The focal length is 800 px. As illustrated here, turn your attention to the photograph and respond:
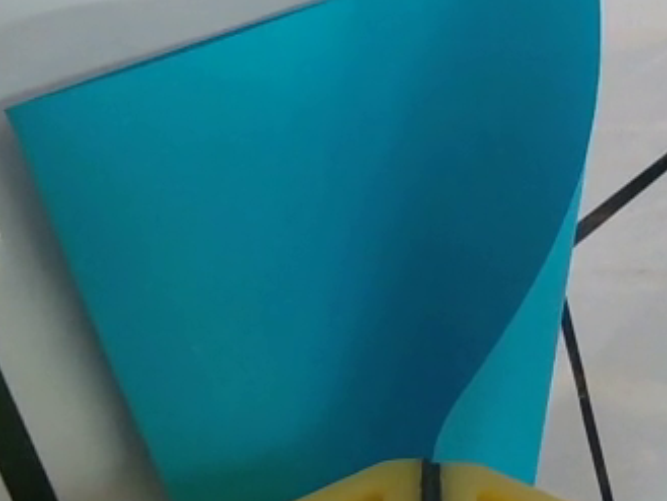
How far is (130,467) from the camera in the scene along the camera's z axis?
0.311ft

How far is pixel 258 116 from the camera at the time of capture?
0.09 metres

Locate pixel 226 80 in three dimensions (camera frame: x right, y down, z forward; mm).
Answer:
(-12, -19, 88)

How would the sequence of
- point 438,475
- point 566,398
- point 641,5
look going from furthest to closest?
point 641,5 > point 566,398 > point 438,475

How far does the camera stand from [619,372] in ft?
0.56

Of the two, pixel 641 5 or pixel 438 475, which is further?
pixel 641 5

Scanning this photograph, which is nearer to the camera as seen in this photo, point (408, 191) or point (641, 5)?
point (408, 191)

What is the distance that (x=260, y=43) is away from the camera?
0.09 metres

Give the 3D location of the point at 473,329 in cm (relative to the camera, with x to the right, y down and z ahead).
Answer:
(1.7, 0.9, 9.6)

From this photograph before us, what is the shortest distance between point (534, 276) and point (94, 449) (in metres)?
0.05

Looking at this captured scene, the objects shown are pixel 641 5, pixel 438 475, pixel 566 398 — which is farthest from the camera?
pixel 641 5

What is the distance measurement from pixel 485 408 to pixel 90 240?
0.05 m

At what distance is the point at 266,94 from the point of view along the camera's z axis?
0.292 feet

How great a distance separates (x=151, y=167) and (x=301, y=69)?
2.0 cm

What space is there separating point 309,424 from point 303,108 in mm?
35

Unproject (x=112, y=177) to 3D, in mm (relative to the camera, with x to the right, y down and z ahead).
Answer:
(-23, -8, 87)

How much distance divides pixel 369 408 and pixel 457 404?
11 mm

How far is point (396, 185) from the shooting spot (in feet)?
0.30

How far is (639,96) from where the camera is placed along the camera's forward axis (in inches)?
7.04

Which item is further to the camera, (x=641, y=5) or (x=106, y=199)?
(x=641, y=5)

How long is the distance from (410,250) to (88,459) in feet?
0.14

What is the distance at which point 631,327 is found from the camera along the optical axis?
0.575ft

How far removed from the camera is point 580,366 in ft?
0.53
